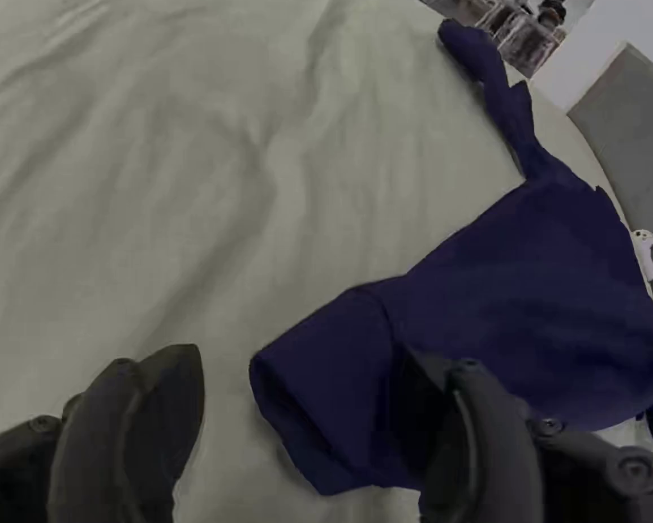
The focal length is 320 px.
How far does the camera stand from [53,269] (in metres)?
0.11

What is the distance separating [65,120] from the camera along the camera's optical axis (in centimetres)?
13.2

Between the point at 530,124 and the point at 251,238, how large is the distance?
0.44 metres

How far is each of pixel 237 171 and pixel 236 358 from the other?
0.328 ft

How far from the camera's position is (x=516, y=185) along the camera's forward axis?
0.31m

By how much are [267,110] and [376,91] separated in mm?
126

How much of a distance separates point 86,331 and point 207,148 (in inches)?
4.60

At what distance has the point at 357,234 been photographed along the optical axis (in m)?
0.19

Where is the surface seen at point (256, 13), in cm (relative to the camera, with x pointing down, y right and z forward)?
(-25.5, -6.9, 26.0)

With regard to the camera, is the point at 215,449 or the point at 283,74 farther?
the point at 283,74

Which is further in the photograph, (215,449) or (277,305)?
(277,305)

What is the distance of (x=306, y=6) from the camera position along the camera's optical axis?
1.031 ft

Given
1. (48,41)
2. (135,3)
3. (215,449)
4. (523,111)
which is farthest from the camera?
(523,111)

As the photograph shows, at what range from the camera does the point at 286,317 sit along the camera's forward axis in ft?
0.48

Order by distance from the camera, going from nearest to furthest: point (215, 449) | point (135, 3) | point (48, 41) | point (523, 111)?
point (215, 449)
point (48, 41)
point (135, 3)
point (523, 111)

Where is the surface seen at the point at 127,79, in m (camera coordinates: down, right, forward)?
(-0.117, -0.132, 0.161)

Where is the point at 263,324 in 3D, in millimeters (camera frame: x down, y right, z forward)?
(29, -28, 142)

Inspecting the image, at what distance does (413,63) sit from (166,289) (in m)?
0.39

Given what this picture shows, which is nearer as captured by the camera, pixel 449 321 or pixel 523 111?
pixel 449 321

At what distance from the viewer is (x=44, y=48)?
0.14 meters

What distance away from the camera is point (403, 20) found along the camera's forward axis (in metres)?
0.46

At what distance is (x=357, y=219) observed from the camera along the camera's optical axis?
0.623 feet

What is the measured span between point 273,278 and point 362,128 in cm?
14.6
